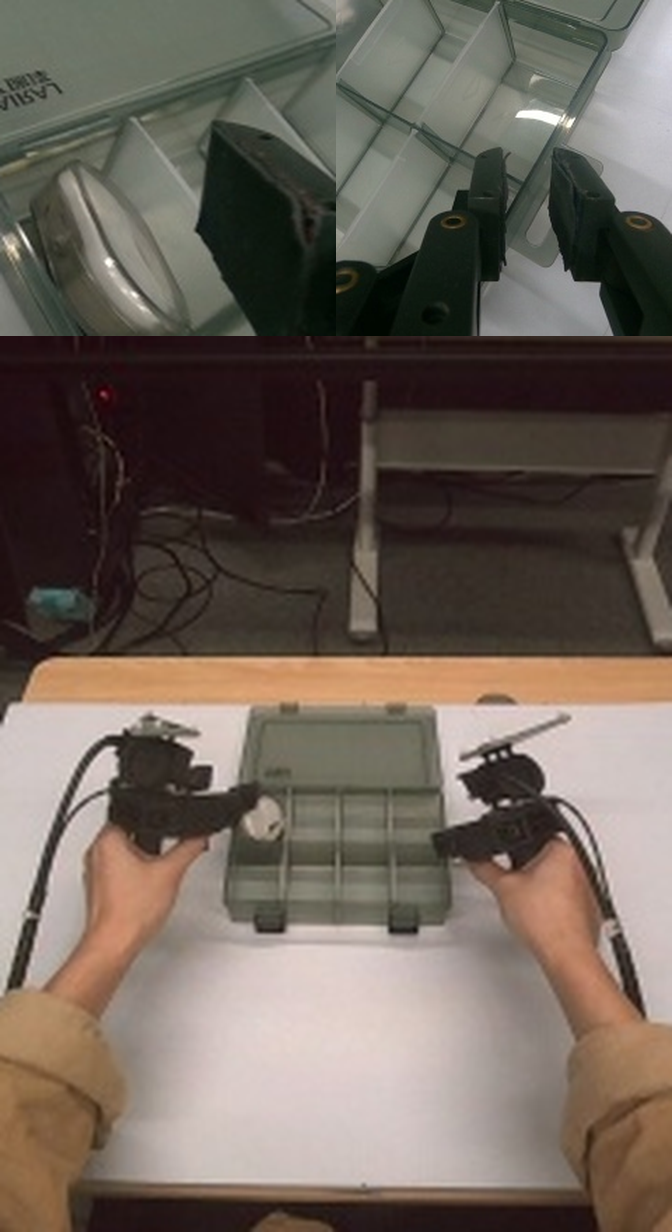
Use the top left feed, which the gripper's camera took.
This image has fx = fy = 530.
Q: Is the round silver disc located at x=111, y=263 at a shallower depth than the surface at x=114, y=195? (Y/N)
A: Y
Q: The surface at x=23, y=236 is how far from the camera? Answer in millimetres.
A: Maybe 130 millimetres.
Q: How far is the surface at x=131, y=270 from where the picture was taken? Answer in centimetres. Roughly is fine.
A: The surface at x=131, y=270 sits about 13 centimetres away.
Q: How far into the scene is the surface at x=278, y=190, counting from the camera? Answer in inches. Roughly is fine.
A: That's 4 inches.
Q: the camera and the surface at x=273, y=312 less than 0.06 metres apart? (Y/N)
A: N
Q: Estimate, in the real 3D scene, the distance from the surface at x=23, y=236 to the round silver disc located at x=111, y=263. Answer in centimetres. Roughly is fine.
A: It comes to 2 centimetres.
